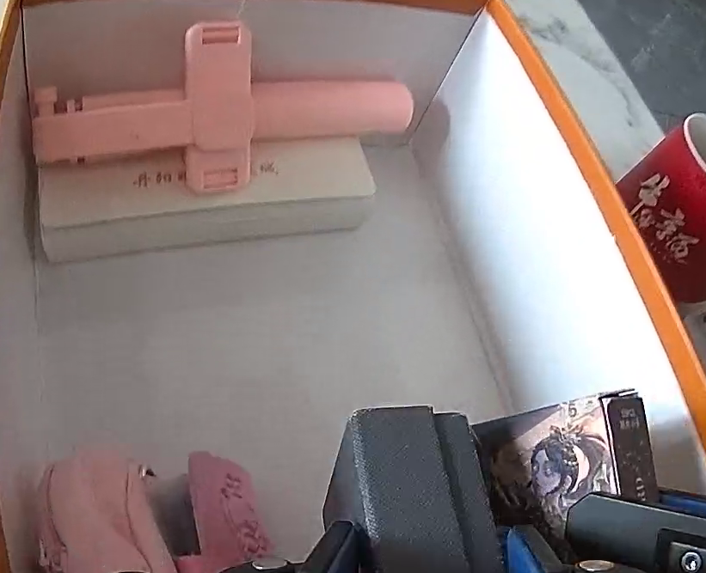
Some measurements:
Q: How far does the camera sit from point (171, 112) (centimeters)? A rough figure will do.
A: It's 25 cm away.
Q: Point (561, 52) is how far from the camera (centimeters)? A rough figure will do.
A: Point (561, 52) sits about 50 cm away.
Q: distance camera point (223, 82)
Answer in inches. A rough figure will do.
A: 10 in or so.
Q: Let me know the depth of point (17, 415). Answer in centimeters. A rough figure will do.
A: The depth is 17 cm.
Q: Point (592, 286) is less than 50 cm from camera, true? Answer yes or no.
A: yes
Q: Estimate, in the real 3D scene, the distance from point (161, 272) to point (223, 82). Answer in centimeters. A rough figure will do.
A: About 9 cm.
